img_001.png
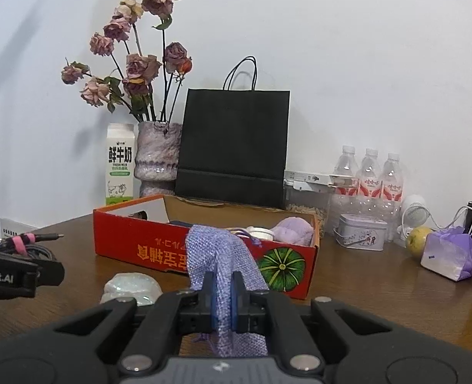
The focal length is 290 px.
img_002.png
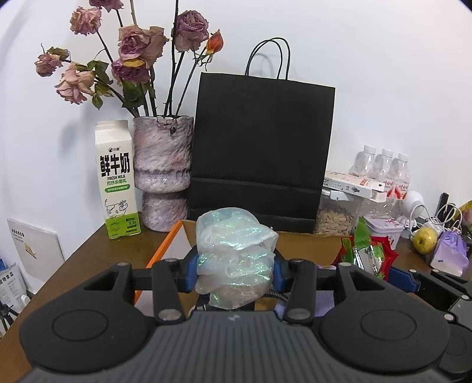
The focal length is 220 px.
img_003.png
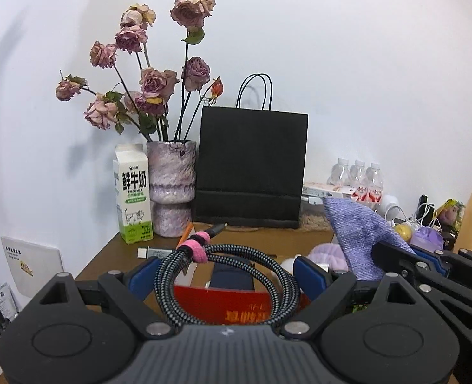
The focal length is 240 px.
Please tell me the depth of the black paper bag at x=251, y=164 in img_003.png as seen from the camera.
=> 551 mm
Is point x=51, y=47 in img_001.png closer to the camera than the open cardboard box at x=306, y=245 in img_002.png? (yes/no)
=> No
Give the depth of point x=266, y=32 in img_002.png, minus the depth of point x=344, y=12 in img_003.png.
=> -150 mm
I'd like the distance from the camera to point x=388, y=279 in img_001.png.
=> 405 mm
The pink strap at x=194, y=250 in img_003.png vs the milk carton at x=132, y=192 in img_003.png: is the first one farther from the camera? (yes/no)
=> No
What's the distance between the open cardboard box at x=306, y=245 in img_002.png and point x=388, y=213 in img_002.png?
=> 319 mm
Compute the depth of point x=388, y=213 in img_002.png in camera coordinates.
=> 488 mm
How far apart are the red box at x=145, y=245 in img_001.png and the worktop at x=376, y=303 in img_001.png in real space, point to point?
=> 325 mm
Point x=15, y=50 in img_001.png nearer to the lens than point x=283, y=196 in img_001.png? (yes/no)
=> No
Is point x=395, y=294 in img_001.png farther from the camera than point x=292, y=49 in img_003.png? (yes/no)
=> No
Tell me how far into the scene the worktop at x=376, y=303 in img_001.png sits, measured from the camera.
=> 327 mm
